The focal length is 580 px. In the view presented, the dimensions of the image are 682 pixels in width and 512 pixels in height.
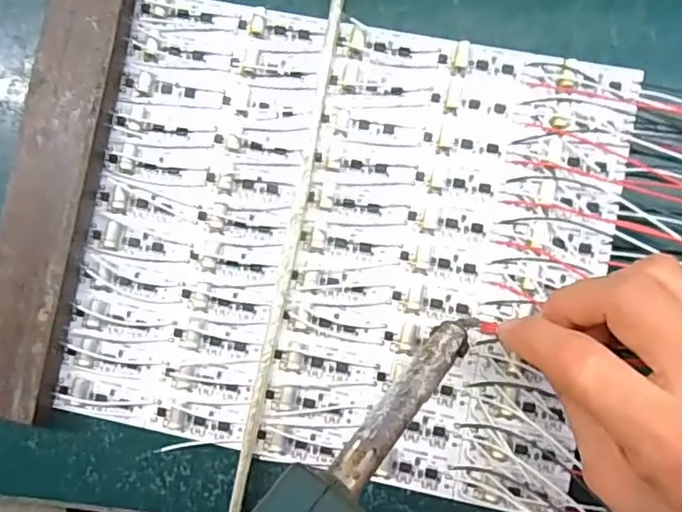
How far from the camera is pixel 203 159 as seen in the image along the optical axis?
0.854 feet

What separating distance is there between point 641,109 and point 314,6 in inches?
5.97

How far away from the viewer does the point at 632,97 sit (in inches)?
10.24

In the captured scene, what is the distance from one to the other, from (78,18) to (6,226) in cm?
9.6

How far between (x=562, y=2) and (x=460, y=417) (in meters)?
0.190

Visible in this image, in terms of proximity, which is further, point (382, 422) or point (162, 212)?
point (162, 212)

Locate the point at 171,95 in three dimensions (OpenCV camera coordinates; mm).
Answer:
(-78, -73, 260)

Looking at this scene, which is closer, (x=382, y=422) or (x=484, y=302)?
(x=382, y=422)

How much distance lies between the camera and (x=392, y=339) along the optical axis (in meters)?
0.258

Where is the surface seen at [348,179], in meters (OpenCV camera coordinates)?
(0.003, -0.034, 0.259)

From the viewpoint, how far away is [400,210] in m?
0.260

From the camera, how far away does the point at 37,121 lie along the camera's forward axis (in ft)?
0.797

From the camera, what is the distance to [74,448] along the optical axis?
10.17 inches

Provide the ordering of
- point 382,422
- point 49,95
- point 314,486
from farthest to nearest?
point 49,95
point 382,422
point 314,486

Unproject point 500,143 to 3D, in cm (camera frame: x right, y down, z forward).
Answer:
(7.0, -5.0, 26.1)

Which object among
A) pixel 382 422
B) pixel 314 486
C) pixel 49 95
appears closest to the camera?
pixel 314 486

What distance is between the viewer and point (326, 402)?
258 mm

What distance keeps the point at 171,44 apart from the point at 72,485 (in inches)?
8.08

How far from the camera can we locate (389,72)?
262mm

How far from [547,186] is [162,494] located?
8.54 inches

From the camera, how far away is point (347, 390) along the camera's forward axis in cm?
25.8

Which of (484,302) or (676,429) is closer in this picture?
(676,429)

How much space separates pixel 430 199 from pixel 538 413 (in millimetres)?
103
